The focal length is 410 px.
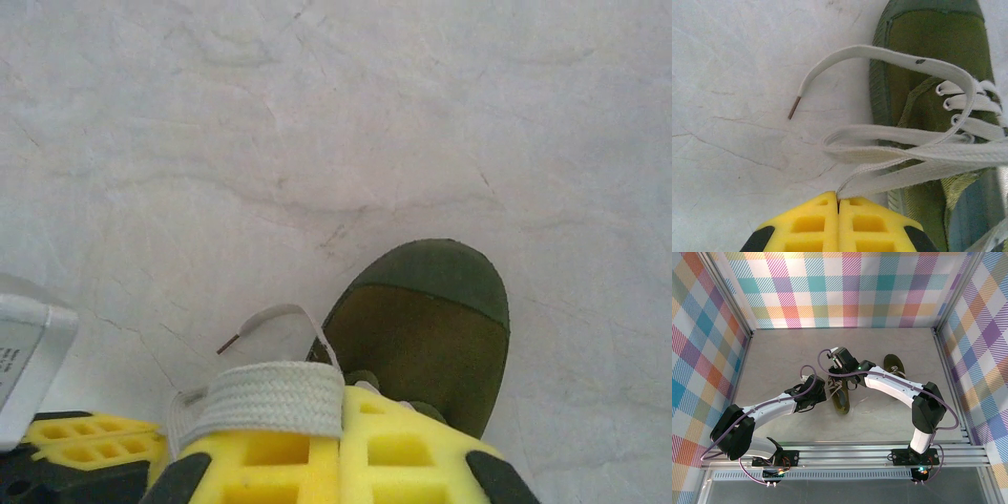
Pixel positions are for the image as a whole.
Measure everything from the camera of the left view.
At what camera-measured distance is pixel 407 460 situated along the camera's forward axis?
0.072 meters

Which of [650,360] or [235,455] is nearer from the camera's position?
[235,455]

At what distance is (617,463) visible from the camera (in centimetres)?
22.7

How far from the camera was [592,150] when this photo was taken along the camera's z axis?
0.286m

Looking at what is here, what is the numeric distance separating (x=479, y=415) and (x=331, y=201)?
164 millimetres

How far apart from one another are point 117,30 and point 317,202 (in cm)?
25.2

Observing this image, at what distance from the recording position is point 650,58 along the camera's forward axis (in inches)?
11.94

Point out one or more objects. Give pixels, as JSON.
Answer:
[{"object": "flat lace band", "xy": [275, 397]}]

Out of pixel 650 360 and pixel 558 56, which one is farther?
pixel 558 56

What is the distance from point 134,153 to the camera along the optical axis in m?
0.320

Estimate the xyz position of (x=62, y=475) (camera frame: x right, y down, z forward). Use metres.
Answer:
(-0.089, 0.073, 0.135)

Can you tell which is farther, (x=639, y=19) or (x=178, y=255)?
(x=639, y=19)

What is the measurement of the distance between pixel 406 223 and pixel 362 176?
48mm

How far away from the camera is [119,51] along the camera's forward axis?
0.354 metres

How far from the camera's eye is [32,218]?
1.020ft

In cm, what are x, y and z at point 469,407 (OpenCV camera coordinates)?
(6.9, 7.7, 20.5)

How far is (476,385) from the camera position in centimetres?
20.7

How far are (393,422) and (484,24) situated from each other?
0.350 meters
